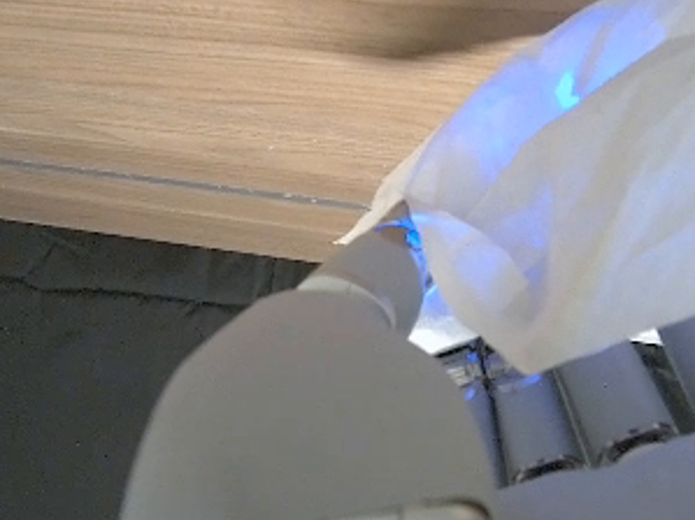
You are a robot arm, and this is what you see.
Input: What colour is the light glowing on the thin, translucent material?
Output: The light is blue.
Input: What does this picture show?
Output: A grey, rounded gripper part reaches towards a pale, thin, translucent sheet lit by blue light, with a wood-grain surface, dark material and grey cylindrical parts around it.
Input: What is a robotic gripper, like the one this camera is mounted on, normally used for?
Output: It is normally used for grasping and moving objects.
Input: The spot at (175, 77) is how far from the camera (centimetres)? Return JSON.
Output: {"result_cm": 33.3}
Input: If I'm looking through this camera, how far away is the wooden tabletop at (84, 35) (centimetres)? Return JSON.
Output: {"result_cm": 31.0}
